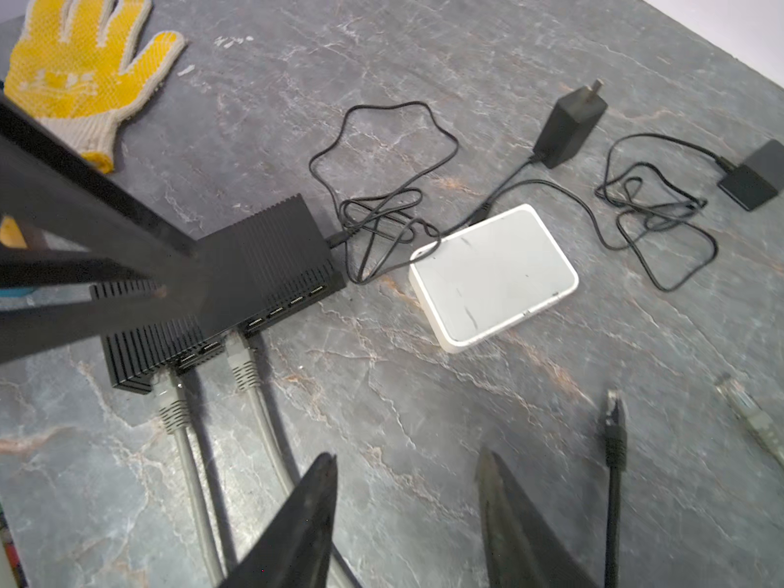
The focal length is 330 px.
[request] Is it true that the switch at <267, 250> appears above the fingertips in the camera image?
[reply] yes
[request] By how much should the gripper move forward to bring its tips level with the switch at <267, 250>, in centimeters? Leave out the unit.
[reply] 14.6
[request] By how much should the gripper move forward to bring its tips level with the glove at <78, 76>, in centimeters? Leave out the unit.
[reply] 27.9
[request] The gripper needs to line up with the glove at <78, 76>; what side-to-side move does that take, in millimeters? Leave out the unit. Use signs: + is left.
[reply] 288
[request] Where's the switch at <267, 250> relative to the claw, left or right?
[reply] left
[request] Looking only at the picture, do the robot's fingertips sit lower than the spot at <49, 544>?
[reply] no
